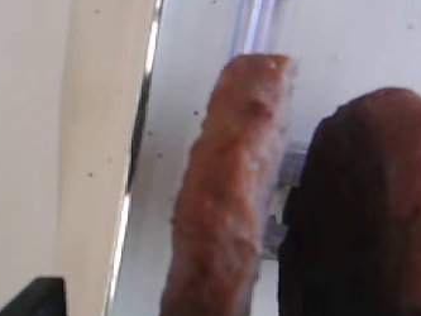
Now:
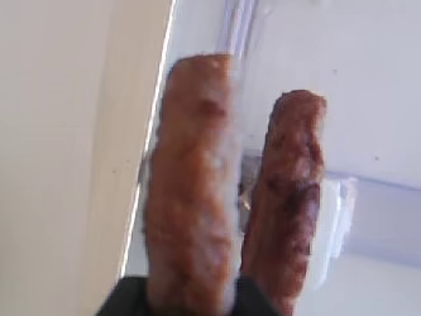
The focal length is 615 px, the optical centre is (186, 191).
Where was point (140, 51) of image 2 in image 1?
[121, 3]
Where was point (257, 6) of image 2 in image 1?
out of view
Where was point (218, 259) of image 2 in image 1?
moved
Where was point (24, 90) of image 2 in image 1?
out of view
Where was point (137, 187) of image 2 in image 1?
[123, 196]
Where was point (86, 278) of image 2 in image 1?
hidden
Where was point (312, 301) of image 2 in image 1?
out of view
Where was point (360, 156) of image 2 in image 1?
out of view
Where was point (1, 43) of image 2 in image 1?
out of view
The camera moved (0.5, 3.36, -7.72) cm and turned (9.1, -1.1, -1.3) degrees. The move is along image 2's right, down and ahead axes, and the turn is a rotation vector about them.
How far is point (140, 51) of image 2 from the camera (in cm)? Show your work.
Match in image 1: (121, 3)
Lens distortion: small
With the camera's turn undone = (121, 3) rotated by (-9.1, 1.1, 1.3) degrees = (138, 105)
Disparity in y = 105 - 51 = 54 px
Pixels from centre = 105 - 191 = -86 px
Depth = (focal length · move down - pixels from centre · move ahead) / disparity = (615 · 3.36 - (-86) · (-7.72)) / 54 = (2066.4 - 663.92) / 54 = 1402.48 / 54 = 26.0 cm
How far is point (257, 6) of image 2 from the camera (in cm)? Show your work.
Match in image 1: out of view, so can't triangulate
Depth ≈ 25.0 cm
